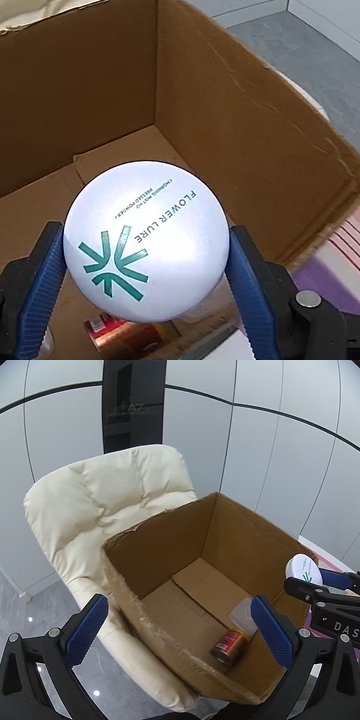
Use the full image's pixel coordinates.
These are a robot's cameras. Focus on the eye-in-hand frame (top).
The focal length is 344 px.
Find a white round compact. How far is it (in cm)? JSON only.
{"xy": [144, 241], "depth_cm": 10.8}
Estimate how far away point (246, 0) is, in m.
1.315
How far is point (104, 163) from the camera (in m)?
0.442
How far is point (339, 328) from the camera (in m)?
0.062
